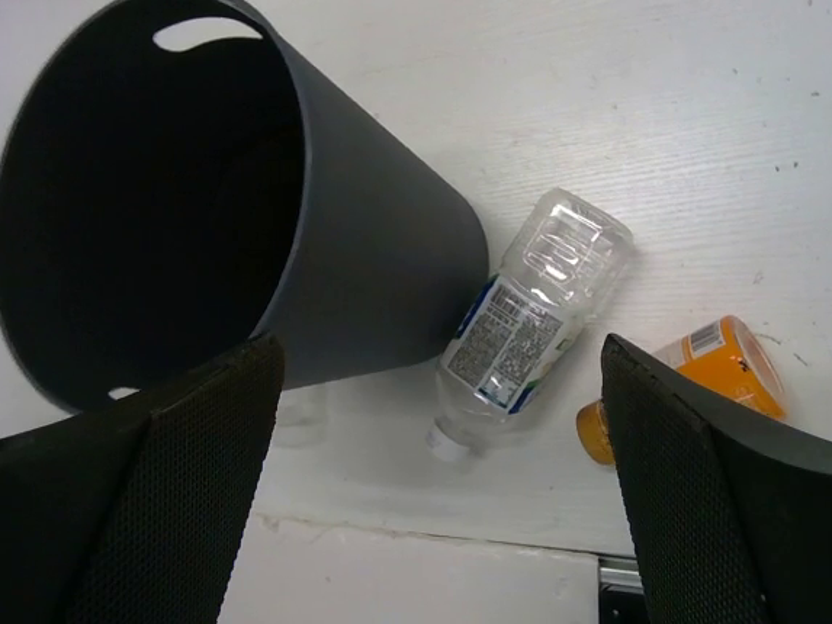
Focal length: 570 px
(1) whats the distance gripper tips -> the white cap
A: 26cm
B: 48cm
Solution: A
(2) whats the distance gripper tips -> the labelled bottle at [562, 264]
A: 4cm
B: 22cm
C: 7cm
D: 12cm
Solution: B
